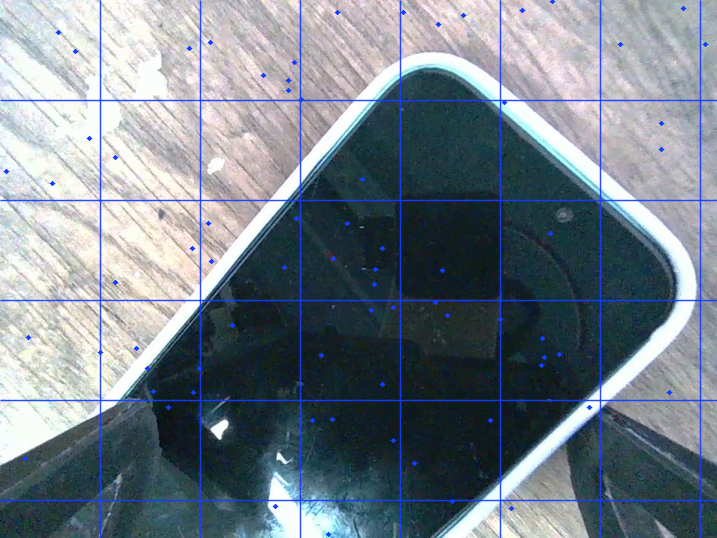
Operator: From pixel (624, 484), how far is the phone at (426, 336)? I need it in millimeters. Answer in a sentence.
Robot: I'd say 43 millimeters.
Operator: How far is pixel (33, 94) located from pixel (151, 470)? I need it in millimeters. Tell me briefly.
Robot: Somewhere around 95 millimeters.
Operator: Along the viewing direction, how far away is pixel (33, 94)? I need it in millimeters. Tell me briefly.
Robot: 108 millimeters from the camera.
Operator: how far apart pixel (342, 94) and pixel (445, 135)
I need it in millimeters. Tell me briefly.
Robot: Roughly 27 millimeters.
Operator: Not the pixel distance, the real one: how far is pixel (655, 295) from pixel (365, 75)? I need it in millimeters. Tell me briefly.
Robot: About 76 millimeters.
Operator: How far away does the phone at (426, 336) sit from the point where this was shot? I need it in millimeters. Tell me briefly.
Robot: Estimated at 91 millimeters.
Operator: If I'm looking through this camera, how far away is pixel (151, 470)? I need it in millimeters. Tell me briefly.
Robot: Around 93 millimeters.
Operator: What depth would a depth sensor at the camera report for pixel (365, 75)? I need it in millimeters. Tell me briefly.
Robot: About 98 millimeters from the camera.
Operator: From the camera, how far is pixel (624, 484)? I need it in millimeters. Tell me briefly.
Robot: 76 millimeters or so.
